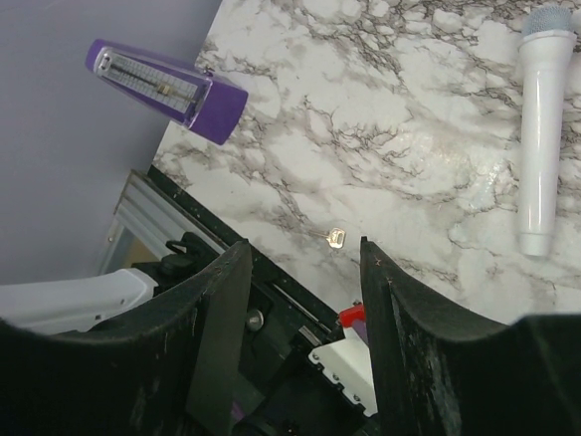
What's the approach-axis offset to the small pale metal key located at (334, 237) from the fingertips (cm)? 20.0 cm
What is the projected distance from the fingertips to the microphone located at (549, 38) along the approach direction (cm)? 25.5 cm
is the small pale metal key located at (334, 237) more right than the gripper fingers yes
